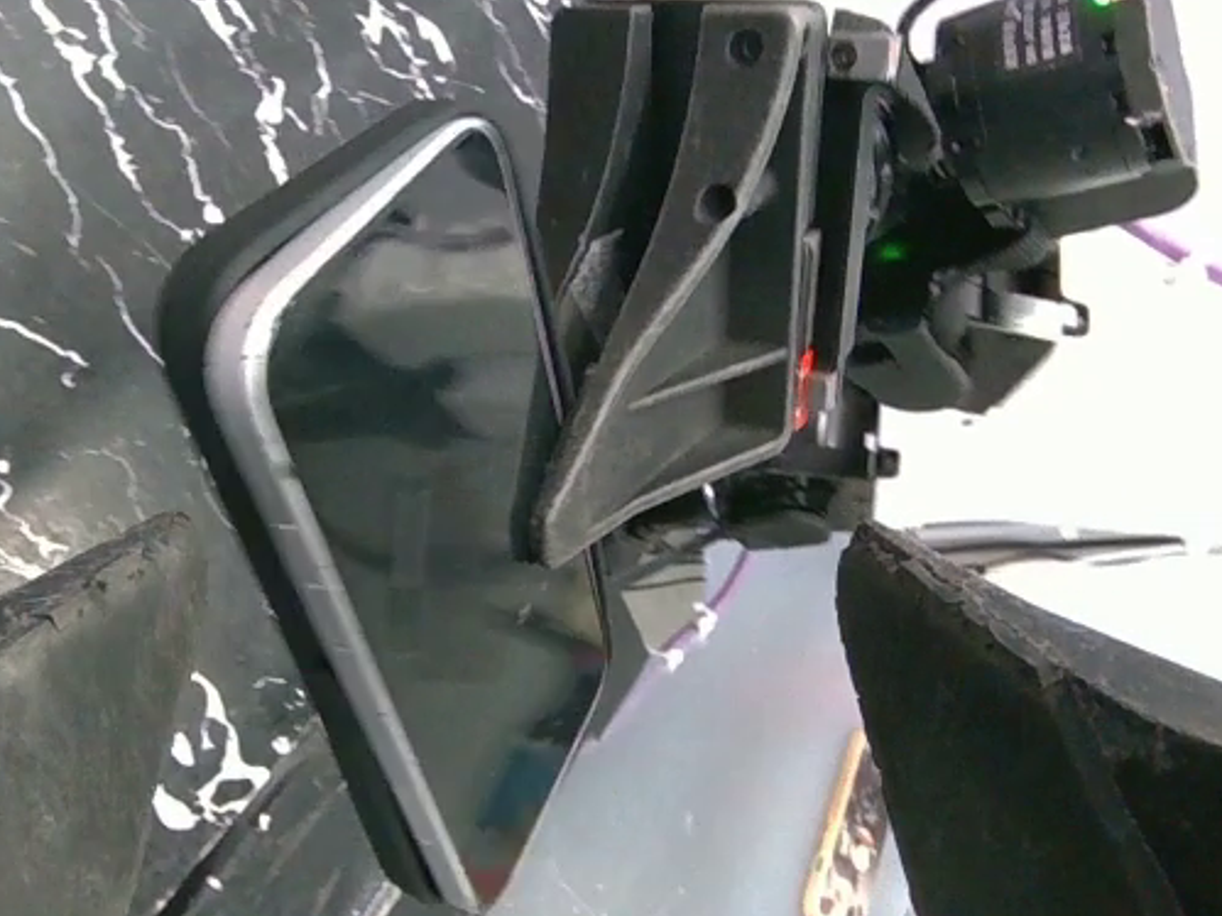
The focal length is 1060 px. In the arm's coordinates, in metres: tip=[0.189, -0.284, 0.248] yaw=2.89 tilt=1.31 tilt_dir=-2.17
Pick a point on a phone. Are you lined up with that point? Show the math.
Phone: pixel (397, 518)
Where the gripper would land if lowered straight down: (380, 546)
Error right in the image: about 0.004 m
Error up in the image: about 0.005 m
Image right, in the arm's axes = (cos(yaw), sin(yaw)) = (cos(2.89), sin(2.89)) = (-0.969, 0.249)
Image up, in the arm's axes = (-sin(yaw), cos(yaw)) = (-0.249, -0.969)
Move = error right * image right + error up * image up = 0.004 * (-0.969, 0.249) + 0.005 * (-0.249, -0.969) = (-0.005, -0.004) m
New position = tip + move = (0.189, -0.284) + (-0.005, -0.004) = (0.184, -0.288) m
Length of the move = sqrt((-0.005)^2 + (-0.004)^2) = 0.006 m
Lined up (within 0.02 m)? 0.006 < 0.02, so yes
